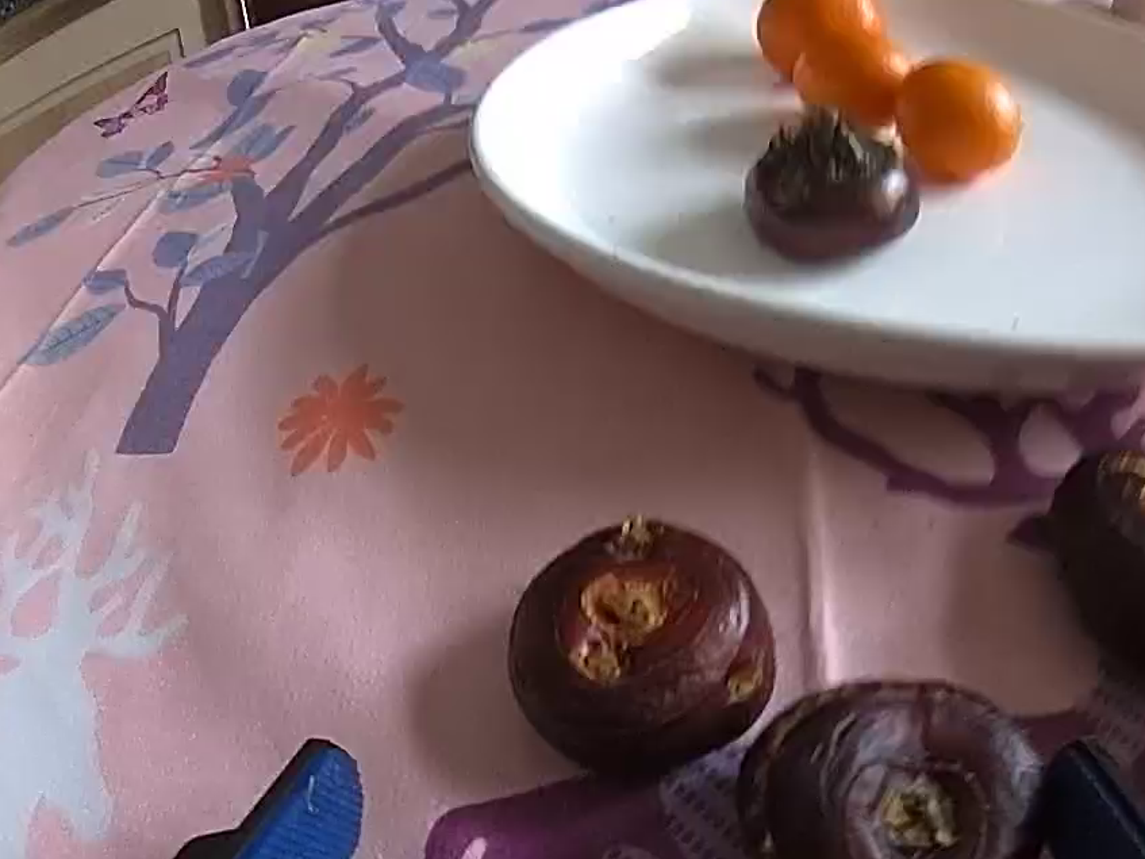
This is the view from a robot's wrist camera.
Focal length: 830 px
1. pick one, left or right: which side of the dark fruit at pixel (x=637, y=651) is the pink patterned cloth at pixel (x=216, y=467) on in the picture?
A: right
B: left
B
2. To head to the pink patterned cloth at pixel (x=216, y=467), should the dark fruit at pixel (x=637, y=651) move down or up in the image?
A: up
B: down
A
3. If the robot picked up the dark fruit at pixel (x=637, y=651) and carried it to the pink patterned cloth at pixel (x=216, y=467), would that object end up farther from the camera or closer to it than where it started?
A: farther
B: closer
A
4. Would you say the dark fruit at pixel (x=637, y=651) is narrower than 2 centimetres?
A: Yes
B: No
B
